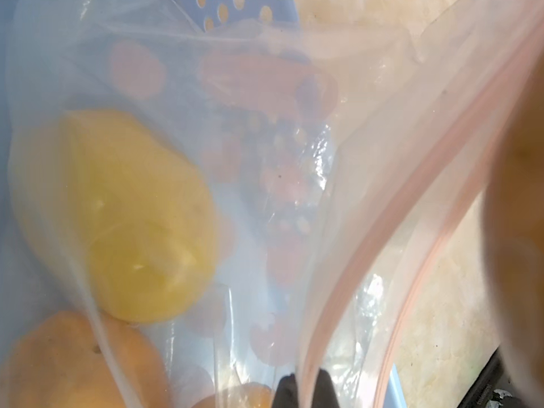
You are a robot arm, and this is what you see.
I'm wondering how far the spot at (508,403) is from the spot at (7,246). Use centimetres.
About 47.4 centimetres, straight-line.
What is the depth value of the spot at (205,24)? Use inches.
I'd say 8.4 inches.
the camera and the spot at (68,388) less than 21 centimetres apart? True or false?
true
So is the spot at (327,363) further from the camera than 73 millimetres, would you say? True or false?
true
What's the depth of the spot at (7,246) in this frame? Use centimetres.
Close to 17.1 centimetres.
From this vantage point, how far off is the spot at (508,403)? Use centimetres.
It's 40.5 centimetres away.
